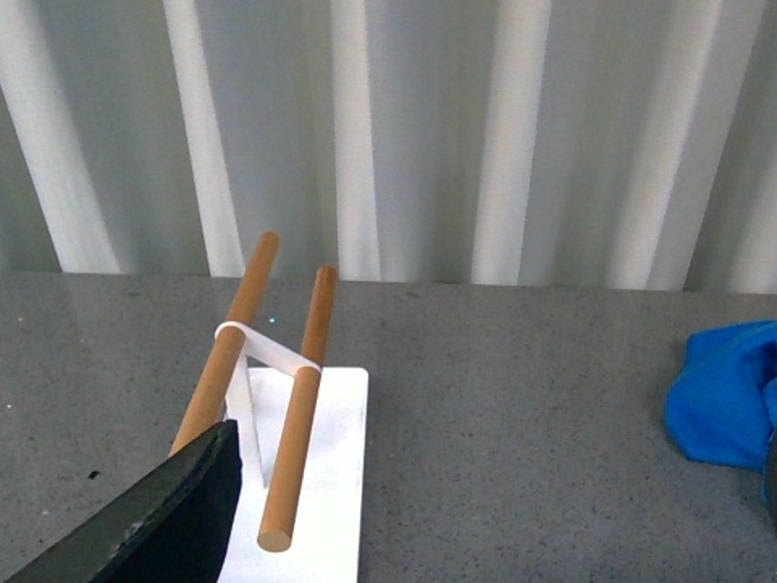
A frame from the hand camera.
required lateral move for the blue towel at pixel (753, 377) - Right.
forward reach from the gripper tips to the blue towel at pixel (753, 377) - 0.29 meters.
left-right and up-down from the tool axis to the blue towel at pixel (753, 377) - Right: 0.21 meters; down: 0.19 meters.
